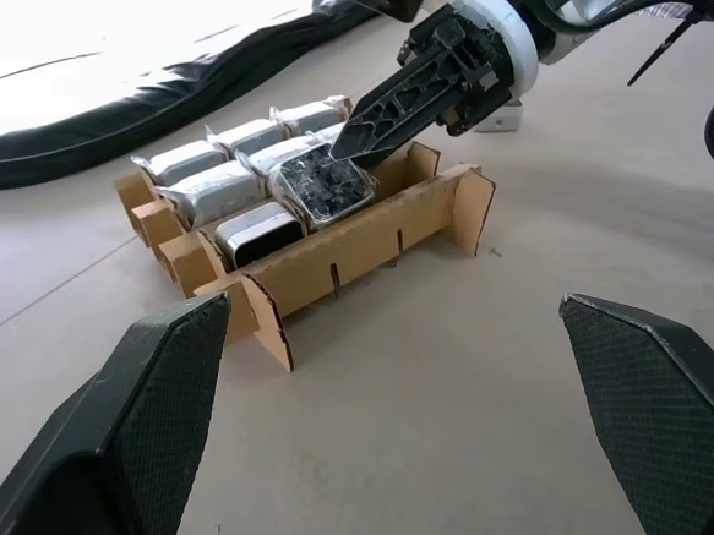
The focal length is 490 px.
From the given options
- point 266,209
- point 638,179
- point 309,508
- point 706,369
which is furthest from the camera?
point 638,179

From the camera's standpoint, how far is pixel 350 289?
266 mm

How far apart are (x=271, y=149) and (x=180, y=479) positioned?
0.234 metres

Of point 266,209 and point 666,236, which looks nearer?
point 266,209

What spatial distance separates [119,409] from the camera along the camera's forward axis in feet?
0.198

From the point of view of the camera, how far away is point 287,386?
0.217 meters

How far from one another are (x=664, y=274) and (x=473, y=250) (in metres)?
0.101

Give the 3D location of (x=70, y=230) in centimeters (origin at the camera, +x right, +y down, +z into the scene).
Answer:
(-18.5, -2.4, 30.8)

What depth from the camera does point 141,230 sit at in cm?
29.8

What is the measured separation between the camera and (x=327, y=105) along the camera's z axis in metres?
0.330

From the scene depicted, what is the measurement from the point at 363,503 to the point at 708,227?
10.18 inches

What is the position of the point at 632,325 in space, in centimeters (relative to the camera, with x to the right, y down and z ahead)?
(4.5, 0.9, 7.9)

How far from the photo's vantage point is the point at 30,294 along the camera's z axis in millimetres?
263

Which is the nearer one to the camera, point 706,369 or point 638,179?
point 706,369

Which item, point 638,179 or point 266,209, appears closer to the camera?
point 266,209

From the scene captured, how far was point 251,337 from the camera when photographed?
9.57 inches

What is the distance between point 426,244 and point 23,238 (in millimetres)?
255

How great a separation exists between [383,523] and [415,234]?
153 millimetres

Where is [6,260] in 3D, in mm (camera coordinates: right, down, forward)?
(-213, -5, 288)

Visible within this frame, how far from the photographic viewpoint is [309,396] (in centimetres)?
21.2

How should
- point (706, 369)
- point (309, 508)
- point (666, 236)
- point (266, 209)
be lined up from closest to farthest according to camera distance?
1. point (706, 369)
2. point (309, 508)
3. point (266, 209)
4. point (666, 236)

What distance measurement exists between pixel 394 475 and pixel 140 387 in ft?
0.462

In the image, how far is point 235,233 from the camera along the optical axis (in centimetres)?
23.1
